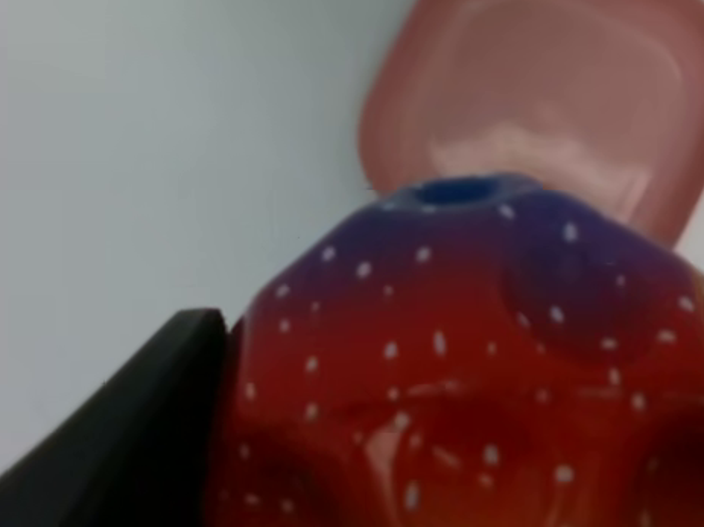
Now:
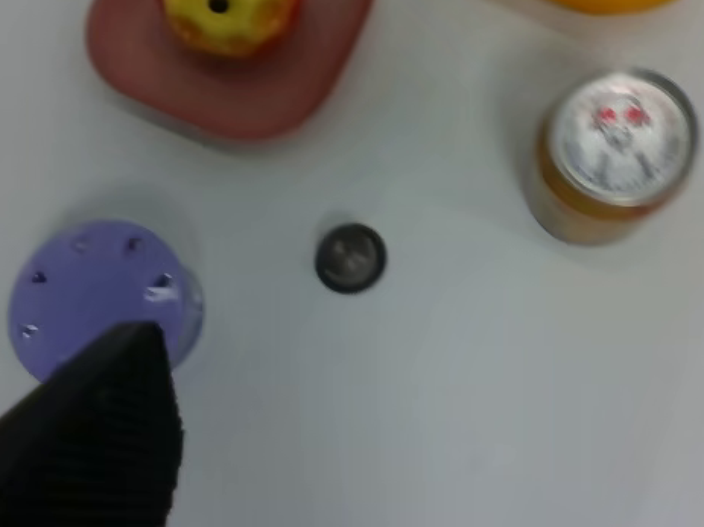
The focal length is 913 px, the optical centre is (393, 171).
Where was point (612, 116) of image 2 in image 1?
out of view
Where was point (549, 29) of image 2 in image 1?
out of view
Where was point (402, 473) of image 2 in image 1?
out of view
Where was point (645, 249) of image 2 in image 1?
out of view
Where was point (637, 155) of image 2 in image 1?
out of view
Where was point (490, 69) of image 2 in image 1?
out of view
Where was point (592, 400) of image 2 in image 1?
out of view
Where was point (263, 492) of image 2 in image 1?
out of view
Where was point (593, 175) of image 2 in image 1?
out of view
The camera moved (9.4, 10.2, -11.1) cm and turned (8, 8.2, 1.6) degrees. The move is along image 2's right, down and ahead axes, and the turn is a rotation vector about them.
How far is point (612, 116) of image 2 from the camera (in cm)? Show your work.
Same point in image 1: out of view, so can't triangulate
Depth ≈ 37.7 cm
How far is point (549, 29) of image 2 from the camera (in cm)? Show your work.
Same point in image 1: out of view, so can't triangulate
Depth ≈ 49.1 cm
